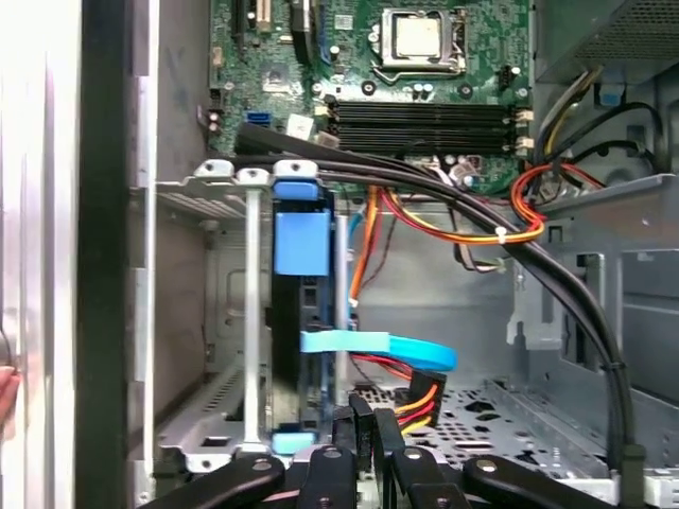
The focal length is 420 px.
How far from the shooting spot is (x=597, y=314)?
0.209 m

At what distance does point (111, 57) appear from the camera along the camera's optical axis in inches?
6.25

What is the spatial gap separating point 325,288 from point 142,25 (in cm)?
12.9

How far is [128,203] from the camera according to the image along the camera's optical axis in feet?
0.527

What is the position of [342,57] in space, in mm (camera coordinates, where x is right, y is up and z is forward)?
(2, 155, 319)

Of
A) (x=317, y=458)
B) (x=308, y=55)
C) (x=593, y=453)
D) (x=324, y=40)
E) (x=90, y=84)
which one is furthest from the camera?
(x=324, y=40)

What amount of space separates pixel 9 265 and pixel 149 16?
10.47 inches

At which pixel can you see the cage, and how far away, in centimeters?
(212, 317), 32.5 centimeters

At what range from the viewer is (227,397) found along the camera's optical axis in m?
0.243

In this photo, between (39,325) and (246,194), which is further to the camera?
(39,325)

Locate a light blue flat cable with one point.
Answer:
(382, 348)

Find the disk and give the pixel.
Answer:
[301, 317]

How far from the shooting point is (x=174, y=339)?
0.248 m

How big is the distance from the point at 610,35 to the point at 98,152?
11.87 inches

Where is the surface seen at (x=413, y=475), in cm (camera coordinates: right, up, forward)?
(1.7, -5.0, 9.6)

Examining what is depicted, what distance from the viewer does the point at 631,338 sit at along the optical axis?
0.687ft

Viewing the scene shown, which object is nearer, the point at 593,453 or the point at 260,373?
the point at 260,373

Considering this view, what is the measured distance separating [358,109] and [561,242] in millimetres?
172

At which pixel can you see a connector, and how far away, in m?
[418, 395], 0.192 m

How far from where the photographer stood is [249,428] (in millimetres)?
178

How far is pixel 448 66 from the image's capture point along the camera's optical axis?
0.318m
